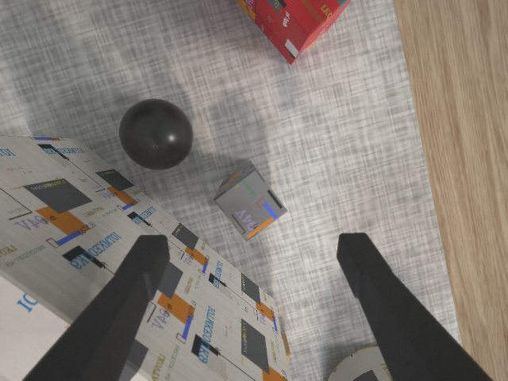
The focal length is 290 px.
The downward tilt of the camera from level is 81°.
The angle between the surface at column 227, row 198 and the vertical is 90°.
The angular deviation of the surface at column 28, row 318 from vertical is 90°.
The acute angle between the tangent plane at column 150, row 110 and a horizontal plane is 37°.
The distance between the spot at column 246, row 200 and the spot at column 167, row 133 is 57 millimeters.
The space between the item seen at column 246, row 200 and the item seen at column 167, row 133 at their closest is 26 millimeters.
